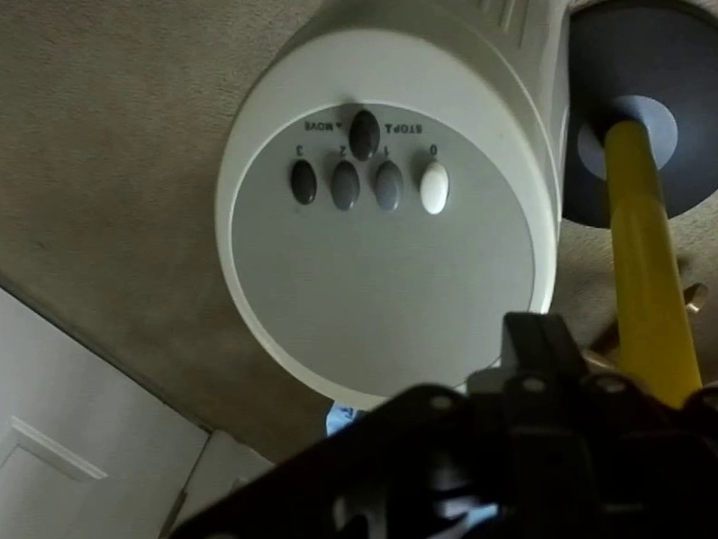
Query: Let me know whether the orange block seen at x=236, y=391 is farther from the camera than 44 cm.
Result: No orange block in view, so I can't say.
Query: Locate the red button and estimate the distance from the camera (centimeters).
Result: I can't see the red button here.
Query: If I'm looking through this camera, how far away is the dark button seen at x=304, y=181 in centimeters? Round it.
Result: 26 cm
